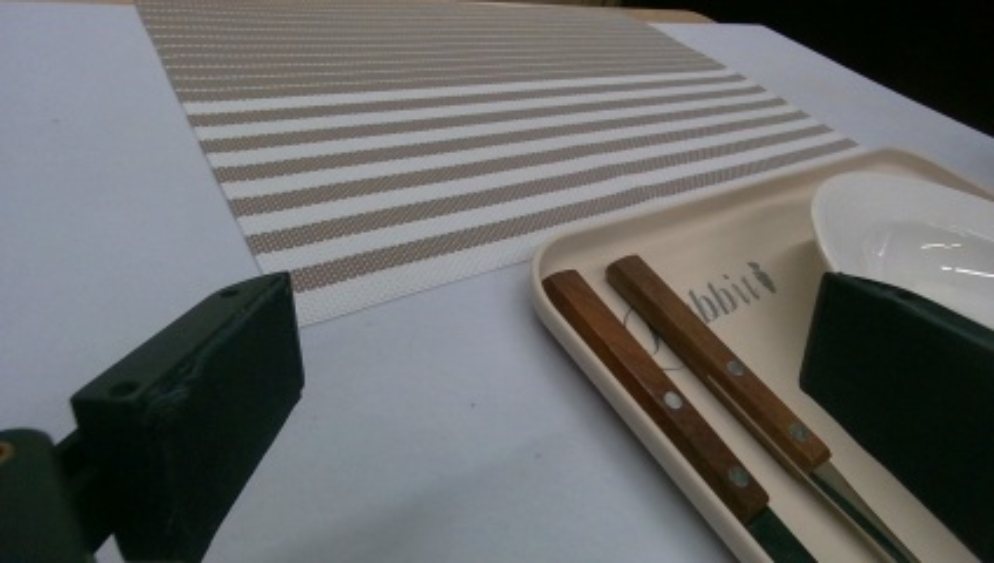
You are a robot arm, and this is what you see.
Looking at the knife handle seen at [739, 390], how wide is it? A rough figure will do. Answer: Approximately 15 mm.
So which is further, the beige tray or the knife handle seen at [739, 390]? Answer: The beige tray is deeper.
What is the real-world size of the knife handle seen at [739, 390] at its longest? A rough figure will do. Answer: I make the knife handle seen at [739, 390] about 95 mm.
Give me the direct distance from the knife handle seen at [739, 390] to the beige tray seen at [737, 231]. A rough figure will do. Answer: 119 mm
